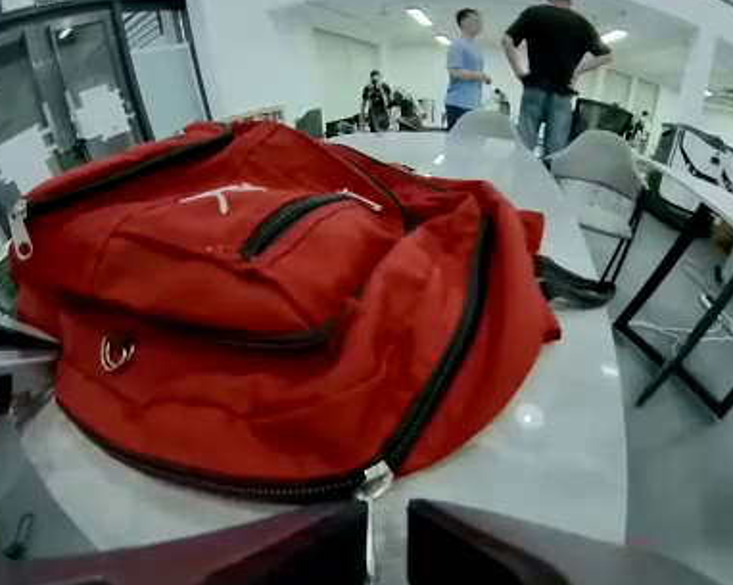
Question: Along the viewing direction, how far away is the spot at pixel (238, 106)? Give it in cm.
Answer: ~315.4 cm

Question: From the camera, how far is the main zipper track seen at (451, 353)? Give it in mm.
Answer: ~131 mm

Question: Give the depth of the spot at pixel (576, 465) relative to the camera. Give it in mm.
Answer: ~97 mm

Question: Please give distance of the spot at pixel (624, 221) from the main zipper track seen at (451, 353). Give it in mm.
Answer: ~1513 mm

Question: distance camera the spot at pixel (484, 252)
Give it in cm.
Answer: ~20.1 cm

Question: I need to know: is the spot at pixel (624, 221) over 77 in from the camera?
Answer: no

